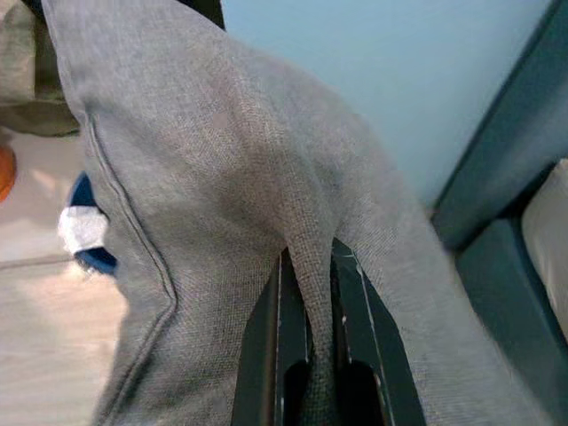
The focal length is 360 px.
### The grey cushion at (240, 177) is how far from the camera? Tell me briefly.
The grey cushion at (240, 177) sits about 10.9 cm away.

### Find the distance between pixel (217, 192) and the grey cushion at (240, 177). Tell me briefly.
Just about 1.2 cm.

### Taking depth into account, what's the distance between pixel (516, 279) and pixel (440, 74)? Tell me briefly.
Just about 37.4 cm.

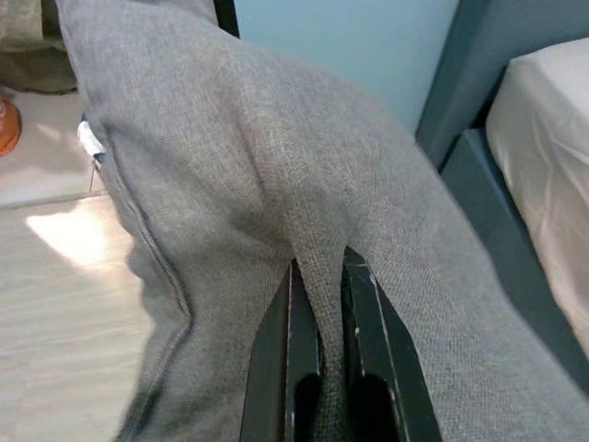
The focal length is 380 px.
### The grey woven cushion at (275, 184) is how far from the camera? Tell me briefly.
The grey woven cushion at (275, 184) sits about 9.2 cm away.

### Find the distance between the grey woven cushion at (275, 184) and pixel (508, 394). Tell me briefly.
Just about 8.1 cm.

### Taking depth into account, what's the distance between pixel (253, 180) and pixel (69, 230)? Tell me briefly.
Just about 93.2 cm.

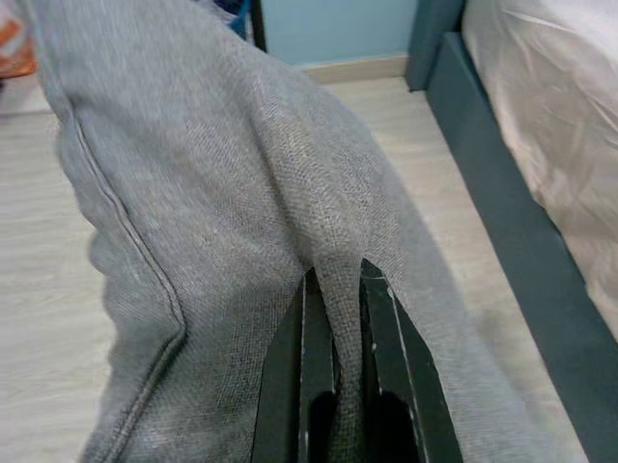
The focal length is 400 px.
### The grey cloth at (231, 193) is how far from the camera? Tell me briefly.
The grey cloth at (231, 193) sits about 12.0 cm away.

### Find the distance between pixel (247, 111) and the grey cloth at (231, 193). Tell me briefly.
Just about 2.6 cm.

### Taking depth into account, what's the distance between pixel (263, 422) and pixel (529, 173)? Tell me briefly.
Just about 76.6 cm.

